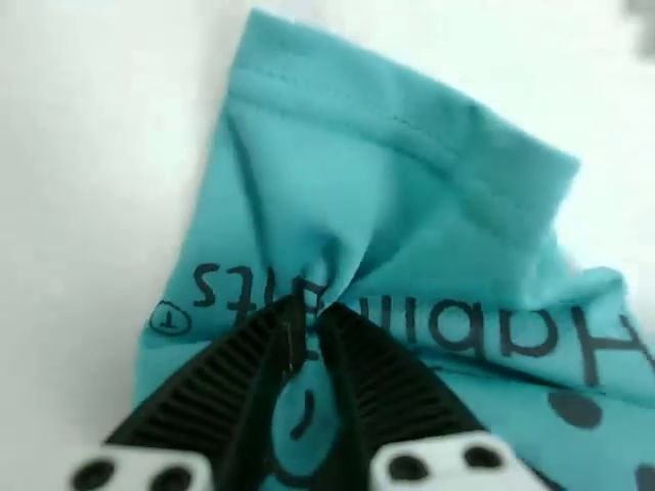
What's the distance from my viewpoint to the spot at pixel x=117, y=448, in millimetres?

around 76 millimetres

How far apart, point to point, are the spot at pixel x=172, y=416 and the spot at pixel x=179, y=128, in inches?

around 2.9 inches

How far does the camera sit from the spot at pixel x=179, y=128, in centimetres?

around 12.3 centimetres

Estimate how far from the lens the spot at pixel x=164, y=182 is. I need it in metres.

around 0.126 metres

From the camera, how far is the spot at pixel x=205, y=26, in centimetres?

around 11.7 centimetres

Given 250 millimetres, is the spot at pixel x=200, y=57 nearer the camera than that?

yes

